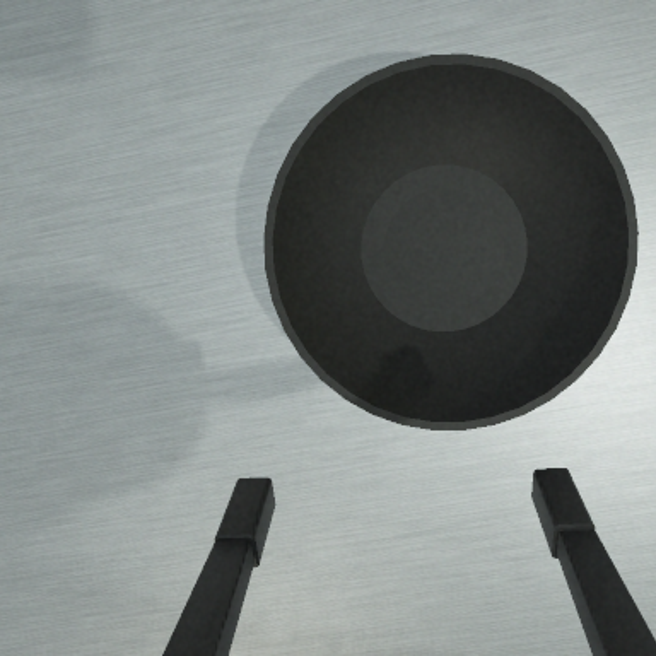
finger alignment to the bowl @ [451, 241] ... 21 mm right / 37 mm up.
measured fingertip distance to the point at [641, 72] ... 177 mm.
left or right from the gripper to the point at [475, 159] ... Right.
